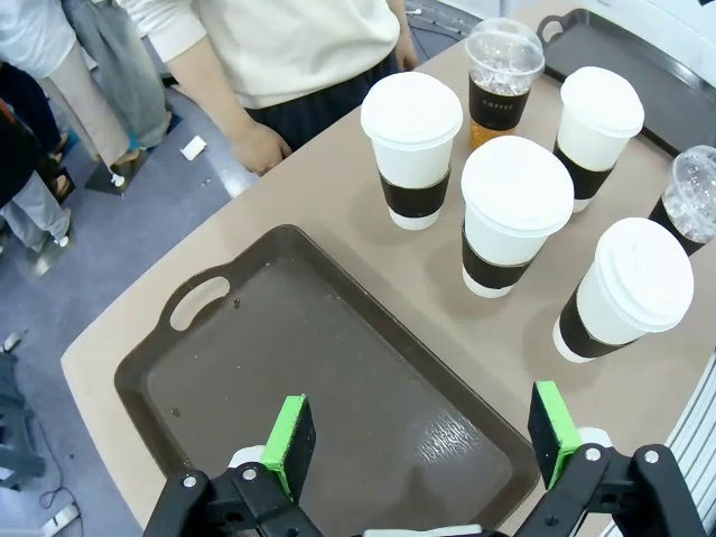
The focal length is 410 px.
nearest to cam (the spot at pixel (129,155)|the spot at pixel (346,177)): spot at pixel (346,177)
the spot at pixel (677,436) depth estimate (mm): 430
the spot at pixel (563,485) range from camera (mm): 70
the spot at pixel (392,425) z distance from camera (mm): 372
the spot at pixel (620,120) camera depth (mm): 282
